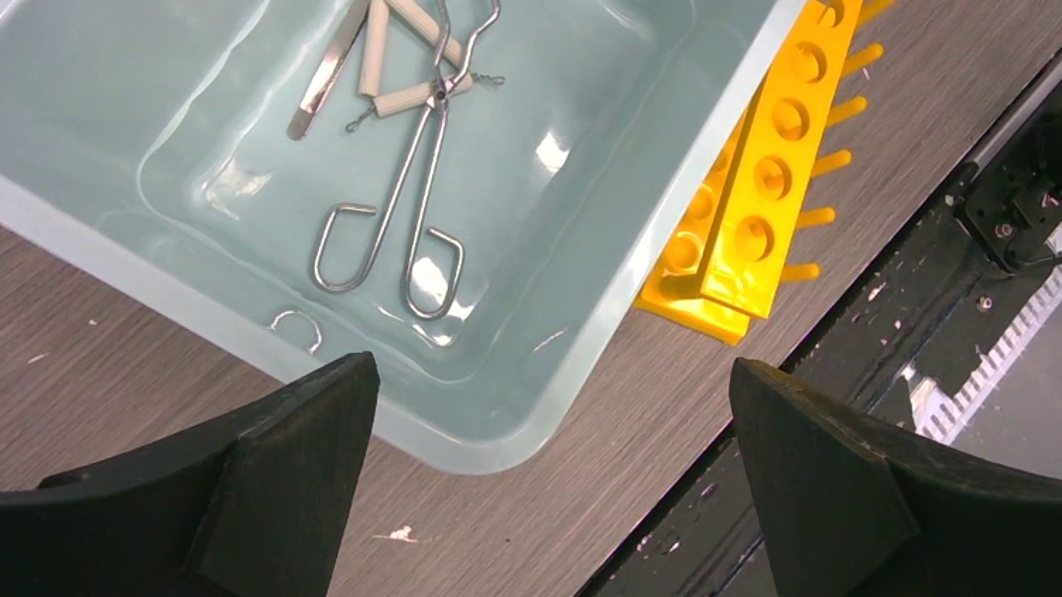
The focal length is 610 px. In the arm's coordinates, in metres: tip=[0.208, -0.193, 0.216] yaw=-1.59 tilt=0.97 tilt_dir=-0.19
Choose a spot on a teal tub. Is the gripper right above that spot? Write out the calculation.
Teal tub: at (144, 52)
Going straight down, the gripper lands at: (470, 352)
Gap right in the image ≈ -0.133 m
Gap up in the image ≈ 0.115 m
Image right, in the arm's axes = (cos(yaw), sin(yaw)) = (cos(-1.59), sin(-1.59)) = (-0.019, -1.000)
Image up, in the arm's axes = (-sin(yaw), cos(yaw)) = (1.000, -0.019)
Move = gap right * image right + gap up * image up = -0.133 * (-0.019, -1.000) + 0.115 * (1.000, -0.019) = (0.118, 0.131) m
New position = tip + move = (0.208, -0.193) + (0.118, 0.131) = (0.326, -0.062) m
Distance to move = sqrt(0.118^2 + 0.131^2) = 0.176 m
Lined up (within 0.02 m)? 0.176 >= 0.02, so no
